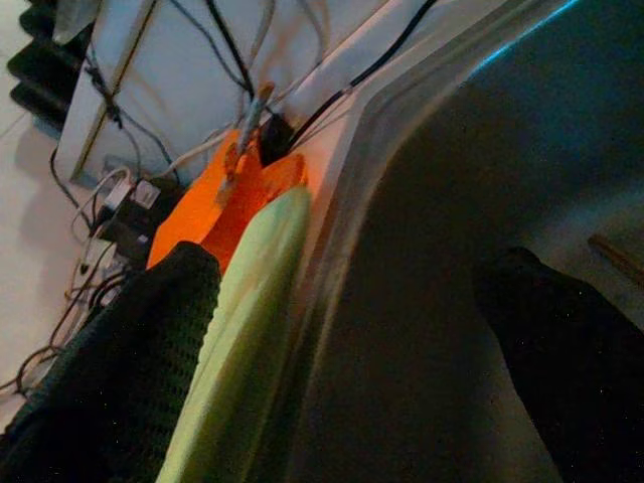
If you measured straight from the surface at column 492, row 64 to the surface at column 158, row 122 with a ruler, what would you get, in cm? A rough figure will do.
43cm
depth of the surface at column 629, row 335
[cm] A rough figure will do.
6cm
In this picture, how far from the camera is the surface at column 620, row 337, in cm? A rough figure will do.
6cm
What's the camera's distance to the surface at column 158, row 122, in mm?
540mm
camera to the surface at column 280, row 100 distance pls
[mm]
440mm
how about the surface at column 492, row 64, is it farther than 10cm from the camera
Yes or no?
yes
